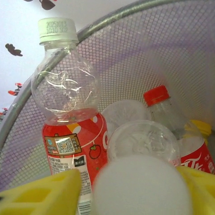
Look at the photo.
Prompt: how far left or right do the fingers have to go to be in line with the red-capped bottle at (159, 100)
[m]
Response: 0.040 m right

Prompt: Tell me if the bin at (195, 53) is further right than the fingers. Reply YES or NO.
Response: YES

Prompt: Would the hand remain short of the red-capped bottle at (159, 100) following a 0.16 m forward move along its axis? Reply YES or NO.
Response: NO

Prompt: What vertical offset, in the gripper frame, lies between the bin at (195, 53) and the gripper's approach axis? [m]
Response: 0.050 m up

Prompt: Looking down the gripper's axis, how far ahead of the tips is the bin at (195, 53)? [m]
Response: around 0.094 m

